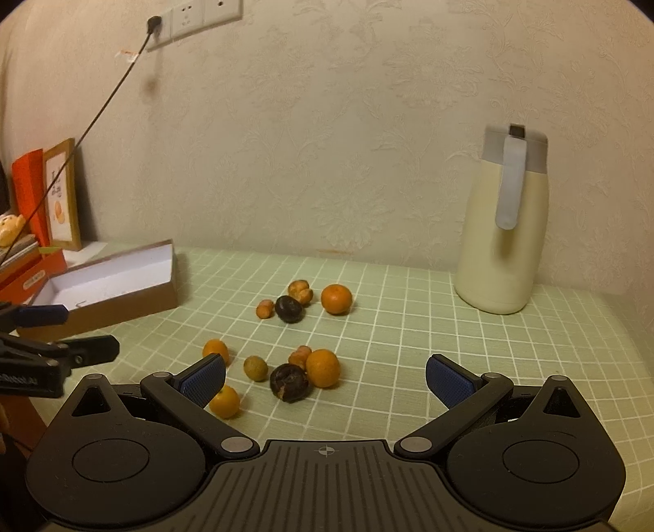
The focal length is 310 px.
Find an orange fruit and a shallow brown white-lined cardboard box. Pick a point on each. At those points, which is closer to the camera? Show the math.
Orange fruit: at (323, 368), depth ≈ 30.3 cm
Shallow brown white-lined cardboard box: at (133, 279), depth ≈ 54.2 cm
Depths: 30.3 < 54.2
Closer to the camera: orange fruit
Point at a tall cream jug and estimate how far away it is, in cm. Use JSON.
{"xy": [502, 239], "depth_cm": 35.6}
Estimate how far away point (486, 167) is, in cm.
35.2
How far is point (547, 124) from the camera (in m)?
0.365
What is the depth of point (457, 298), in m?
0.457
